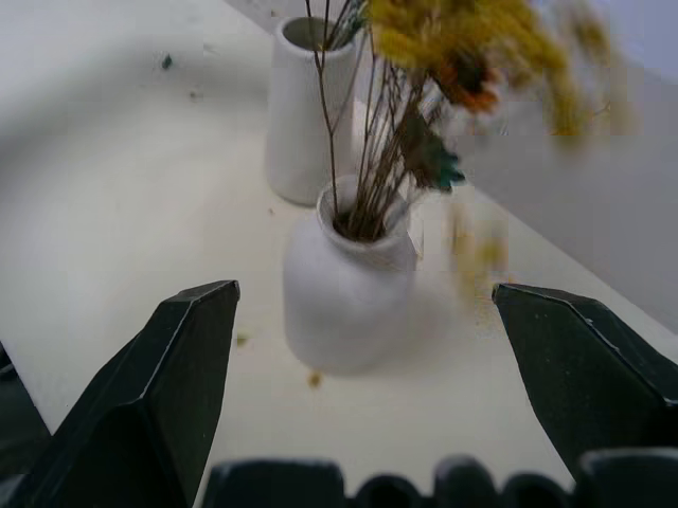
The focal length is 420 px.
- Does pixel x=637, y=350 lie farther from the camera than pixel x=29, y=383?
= no
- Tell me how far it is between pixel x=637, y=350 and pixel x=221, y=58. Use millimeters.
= 535
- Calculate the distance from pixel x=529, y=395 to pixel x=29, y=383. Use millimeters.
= 309
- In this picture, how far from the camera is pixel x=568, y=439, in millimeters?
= 76
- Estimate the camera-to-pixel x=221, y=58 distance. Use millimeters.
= 502
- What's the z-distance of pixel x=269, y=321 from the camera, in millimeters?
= 317
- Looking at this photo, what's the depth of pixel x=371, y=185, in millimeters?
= 211
